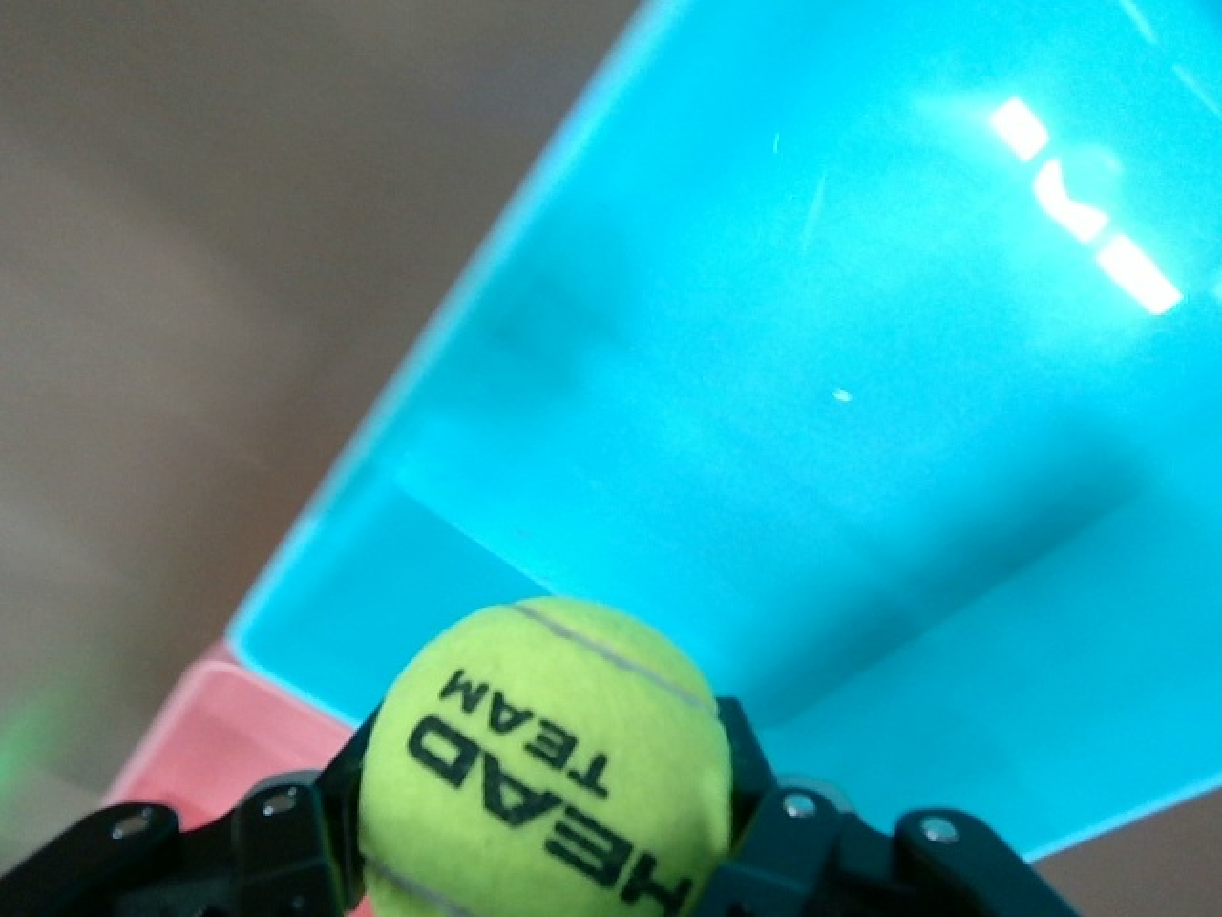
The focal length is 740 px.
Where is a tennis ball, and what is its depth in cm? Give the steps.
Pixel: (545, 778)
Edges: (365, 757), (728, 757)
Size in the image = 728 − 365 = 363 px
Physical size ≈ 5.9 cm
Distance = focal length × physical size ÷ size in the image = 740 × 5.9 ÷ 363 = 12.0 cm
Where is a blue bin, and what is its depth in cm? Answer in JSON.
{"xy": [821, 371], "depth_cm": 26.7}
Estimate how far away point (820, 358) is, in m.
0.264
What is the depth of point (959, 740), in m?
0.285
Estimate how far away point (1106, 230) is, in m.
0.230
